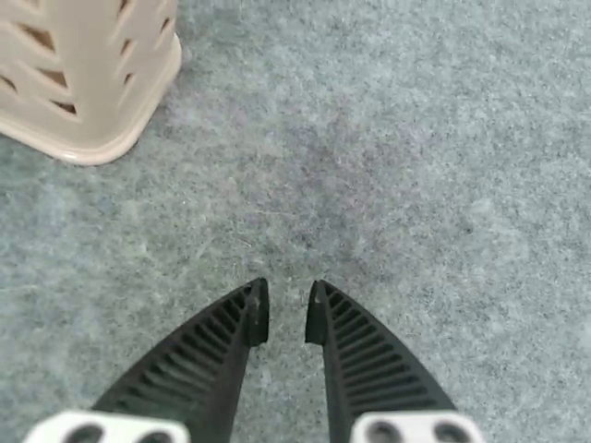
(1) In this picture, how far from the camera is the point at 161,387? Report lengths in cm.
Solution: around 8.6 cm
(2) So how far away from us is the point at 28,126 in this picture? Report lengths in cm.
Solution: around 13.9 cm
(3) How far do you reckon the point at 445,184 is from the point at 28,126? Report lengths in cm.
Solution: around 17.3 cm
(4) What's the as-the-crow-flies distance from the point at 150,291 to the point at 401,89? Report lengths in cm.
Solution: around 15.2 cm
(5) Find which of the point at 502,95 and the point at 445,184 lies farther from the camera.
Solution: the point at 502,95
